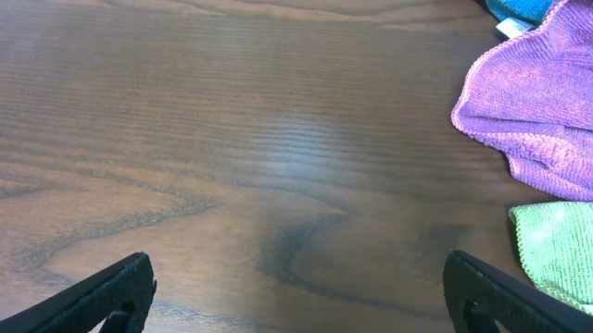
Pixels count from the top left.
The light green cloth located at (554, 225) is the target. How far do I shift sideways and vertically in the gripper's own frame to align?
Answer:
right: 0.153 m and down: 0.034 m
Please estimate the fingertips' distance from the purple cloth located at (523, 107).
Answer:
0.200 m
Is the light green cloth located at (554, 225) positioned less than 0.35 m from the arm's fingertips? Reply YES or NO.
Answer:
YES
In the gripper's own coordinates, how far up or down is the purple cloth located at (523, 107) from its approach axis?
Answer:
up: 0.024 m
